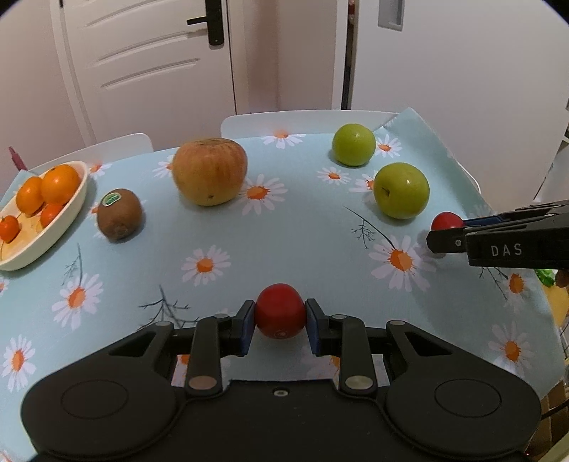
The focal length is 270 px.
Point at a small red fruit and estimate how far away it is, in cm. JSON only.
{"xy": [280, 311], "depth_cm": 13.9}
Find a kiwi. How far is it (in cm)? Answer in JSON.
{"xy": [119, 214], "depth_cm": 21.3}
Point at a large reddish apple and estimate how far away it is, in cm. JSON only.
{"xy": [210, 171], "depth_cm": 21.9}
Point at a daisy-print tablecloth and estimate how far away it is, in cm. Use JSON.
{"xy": [302, 242], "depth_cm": 22.8}
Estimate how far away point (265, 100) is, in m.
1.113
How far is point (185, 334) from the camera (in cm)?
9.6
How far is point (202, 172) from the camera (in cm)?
21.8
